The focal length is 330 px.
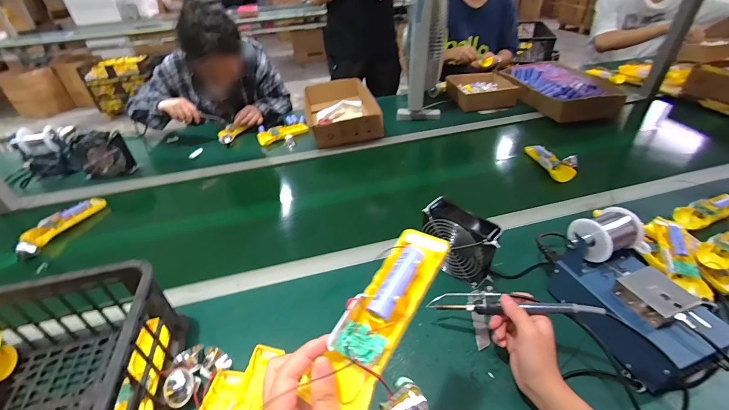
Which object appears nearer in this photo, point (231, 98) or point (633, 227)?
point (633, 227)

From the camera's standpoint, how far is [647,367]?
40.0 cm

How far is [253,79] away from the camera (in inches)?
46.41

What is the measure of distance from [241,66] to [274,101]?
7.31 inches

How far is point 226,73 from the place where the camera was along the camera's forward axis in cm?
107.0

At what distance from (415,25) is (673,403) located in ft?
3.209

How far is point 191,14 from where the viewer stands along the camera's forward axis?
34.96 inches

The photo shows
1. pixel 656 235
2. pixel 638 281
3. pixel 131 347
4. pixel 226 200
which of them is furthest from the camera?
pixel 226 200

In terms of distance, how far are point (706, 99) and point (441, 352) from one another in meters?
1.138

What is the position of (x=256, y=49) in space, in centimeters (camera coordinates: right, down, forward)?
(-38.1, -55.2, 115.4)

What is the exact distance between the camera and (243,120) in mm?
1094

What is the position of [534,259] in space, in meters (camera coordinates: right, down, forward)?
(0.314, 0.101, 0.600)

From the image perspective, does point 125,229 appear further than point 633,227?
Yes

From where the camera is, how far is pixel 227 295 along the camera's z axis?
1.877 feet

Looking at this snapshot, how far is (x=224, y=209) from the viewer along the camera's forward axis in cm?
118.1

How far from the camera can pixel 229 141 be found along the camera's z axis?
1040mm

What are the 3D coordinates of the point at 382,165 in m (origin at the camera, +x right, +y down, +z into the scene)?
(0.068, -0.151, 1.240)

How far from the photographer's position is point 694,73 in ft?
3.416

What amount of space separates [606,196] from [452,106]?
63.5cm

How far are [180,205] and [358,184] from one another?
62.3cm

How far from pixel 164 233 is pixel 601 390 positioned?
1152 millimetres

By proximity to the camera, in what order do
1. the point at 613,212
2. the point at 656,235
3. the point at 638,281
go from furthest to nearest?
the point at 656,235
the point at 613,212
the point at 638,281

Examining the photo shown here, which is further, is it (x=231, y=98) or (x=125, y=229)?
(x=231, y=98)
